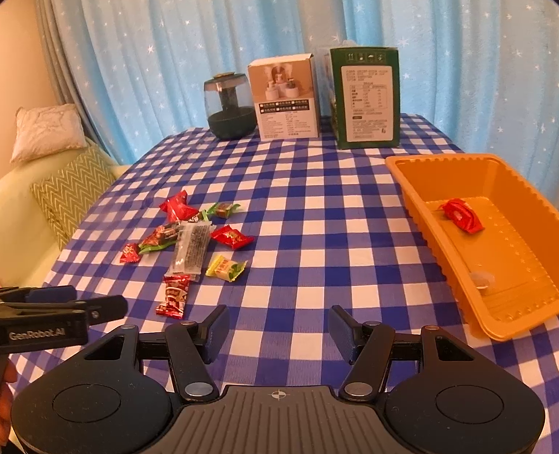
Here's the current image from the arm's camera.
If you measured from the camera, would pixel (228, 351) or pixel (482, 184) be closer?
(A) pixel (228, 351)
(B) pixel (482, 184)
Answer:
(A) pixel (228, 351)
What's the depth of pixel (109, 136) in this frame?
(A) 586 millimeters
(B) 280 millimeters
(C) 1229 millimeters
Answer:
(C) 1229 millimeters
If I'm looking through this camera, how far away is pixel (306, 352)?
(A) 222 millimeters
(B) 408 millimeters
Answer:
(A) 222 millimeters
In terms of distance from the camera, does pixel (243, 177) exceed pixel (198, 418)?
(A) No
(B) Yes
Answer:
(B) Yes
Find the distance between pixel (109, 136) and pixel (198, 418).
(A) 855 millimeters
(B) 246 millimeters
(C) 1593 millimeters
(D) 458 millimeters
Answer:
(C) 1593 millimeters
Along the viewing direction, how far away is pixel (160, 311)?
(A) 151 millimeters
(B) 476 millimeters
(C) 268 millimeters
(D) 85 millimeters
Answer:
(C) 268 millimeters
I'd like to know the distance between pixel (306, 352) and pixel (228, 351).
(A) 72 millimeters
(B) 47 millimeters
(C) 31 millimeters
(D) 20 millimeters
Answer:
(A) 72 millimeters
